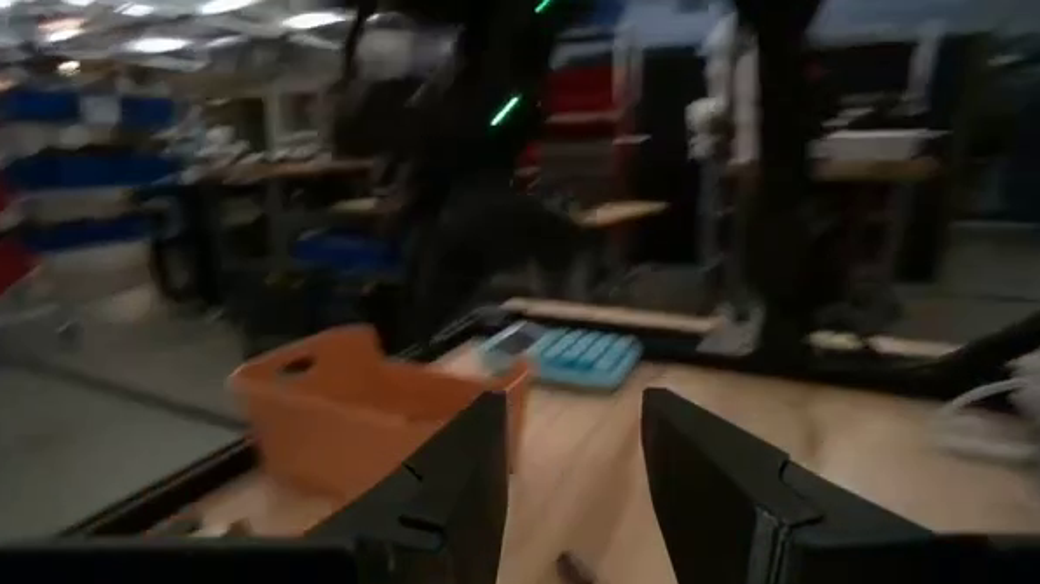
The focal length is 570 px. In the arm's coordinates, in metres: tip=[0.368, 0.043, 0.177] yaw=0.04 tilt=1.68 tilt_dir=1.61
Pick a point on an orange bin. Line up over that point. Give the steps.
Orange bin: pixel (348, 426)
Going straight down, the gripper lands: below the picture
Offset right in the picture ≈ -0.110 m
Offset up in the picture ≈ 0.222 m
Picture right, in the arm's axes = (cos(yaw), sin(yaw)) = (cos(0.04), sin(0.04)) = (0.999, 0.040)
Picture up, in the arm's axes = (-sin(yaw), cos(yaw)) = (-0.040, 0.999)
Move = offset right × picture right + offset up × picture up = -0.110 × (0.999, 0.040) + 0.222 × (-0.040, 0.999) = (-0.119, 0.217) m
Target = tip + move = (0.368, 0.043) + (-0.119, 0.217) = (0.249, 0.260) m
Distance to move = √((-0.119)² + 0.217²) = 0.247 m
Lined up before the move (within 0.02 m)? 0.247 ≥ 0.02, so no
